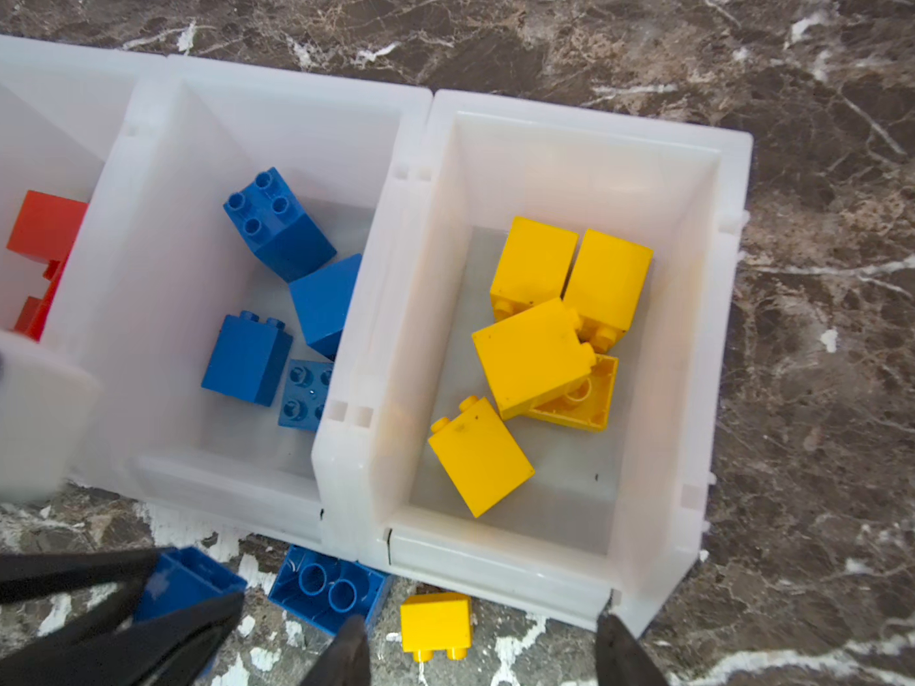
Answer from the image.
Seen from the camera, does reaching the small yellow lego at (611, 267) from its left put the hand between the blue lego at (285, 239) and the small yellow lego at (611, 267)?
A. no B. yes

B

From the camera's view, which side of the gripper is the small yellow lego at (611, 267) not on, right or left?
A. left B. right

A

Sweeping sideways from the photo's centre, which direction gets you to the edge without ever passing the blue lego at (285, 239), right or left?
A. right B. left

A

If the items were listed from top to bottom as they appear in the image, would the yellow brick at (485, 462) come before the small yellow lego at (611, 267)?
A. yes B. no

B

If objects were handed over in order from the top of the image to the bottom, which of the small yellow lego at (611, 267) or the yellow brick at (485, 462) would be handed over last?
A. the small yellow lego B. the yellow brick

B

